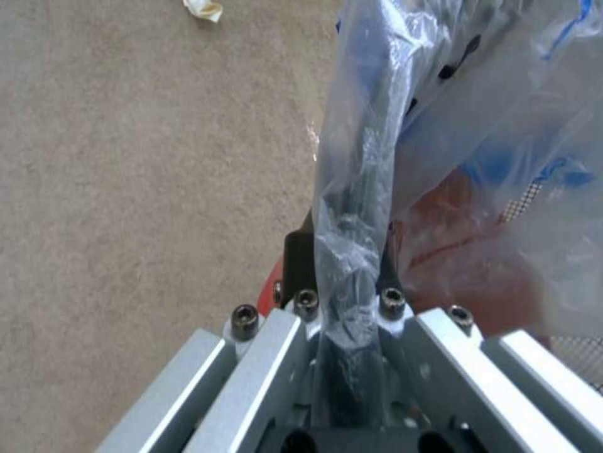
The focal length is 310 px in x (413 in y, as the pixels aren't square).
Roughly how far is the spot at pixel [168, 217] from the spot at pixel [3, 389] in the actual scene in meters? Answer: 0.215 m
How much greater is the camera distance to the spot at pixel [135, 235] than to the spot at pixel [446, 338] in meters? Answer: 0.330 m
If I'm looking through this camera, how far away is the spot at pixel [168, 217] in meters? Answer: 0.430 m
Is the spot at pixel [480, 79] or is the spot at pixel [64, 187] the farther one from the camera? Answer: the spot at pixel [64, 187]
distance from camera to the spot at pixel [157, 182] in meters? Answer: 0.443 m
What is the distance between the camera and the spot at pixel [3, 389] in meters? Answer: 0.314 m
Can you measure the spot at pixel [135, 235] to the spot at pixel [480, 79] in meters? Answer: 0.410 m
